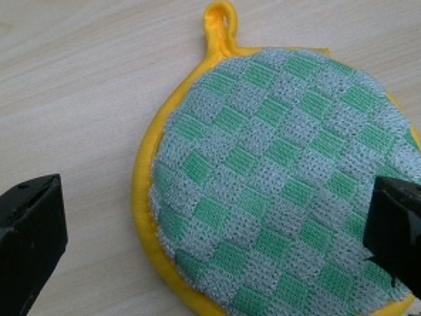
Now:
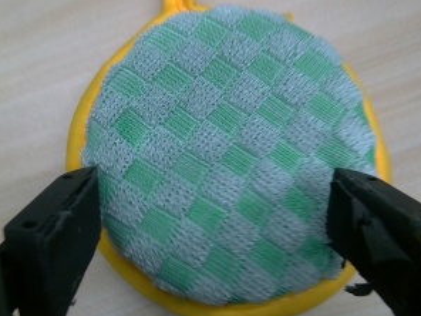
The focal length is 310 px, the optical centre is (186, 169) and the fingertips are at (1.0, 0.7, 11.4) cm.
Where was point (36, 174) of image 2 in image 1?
[72, 168]
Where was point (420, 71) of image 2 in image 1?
out of view
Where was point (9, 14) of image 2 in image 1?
[52, 29]
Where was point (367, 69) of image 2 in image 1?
[379, 72]
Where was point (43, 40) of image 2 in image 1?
[81, 50]
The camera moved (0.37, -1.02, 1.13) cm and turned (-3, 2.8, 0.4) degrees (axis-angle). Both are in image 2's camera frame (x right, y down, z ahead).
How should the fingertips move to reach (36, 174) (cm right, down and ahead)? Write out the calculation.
Same point in image 1: (72, 168)
Lens distortion: small
With the camera's turn undone = (72, 168) rotated by (3, -2.8, -0.4) degrees = (54, 152)
Shift in y = 152 - 174 = -22 px
Pixels from centre = 152 - 169 = -17 px
Depth = (focal length * move down - pixels from centre * move ahead) / shift = (310 * (-1.02) - (-17) * 1.13) / (-22) = (-316.2 - (-19.21)) / (-22) = -296.99 / (-22) = 13.5 cm
Right of the camera = (x - centre x) * depth / focal length = (36 - 186) * 13.5 / 310 = -6.5 cm
Down from the camera = (y - centre y) * depth / focal length = (174 - 169) * 13.5 / 310 = 0.2 cm
From the fingertips = (right, down, depth) - fingertips = (-6.5, 0.2, 13.5) - (1.0, 0.7, 11.4) = (-7.5, -0.5, 2.1) cm
Between the fingers? no
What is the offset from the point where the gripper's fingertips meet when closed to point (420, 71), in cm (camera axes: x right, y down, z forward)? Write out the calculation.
Same point in image 1: out of view, so can't triangulate
Estimated depth ≈ 14.2 cm
Right of the camera = (x - centre x) * depth / focal length = (420 - 186) * 14.2 / 310 = 10.7 cm
Down from the camera = (y - centre y) * depth / focal length = (71 - 169) * 14.2 / 310 = -4.5 cm
From the fingertips = (right, down, depth) - fingertips = (10.7, -4.5, 14.2) - (1.0, 0.7, 11.4) = (9.7, -5.2, 2.8) cm
Between the fingers? no
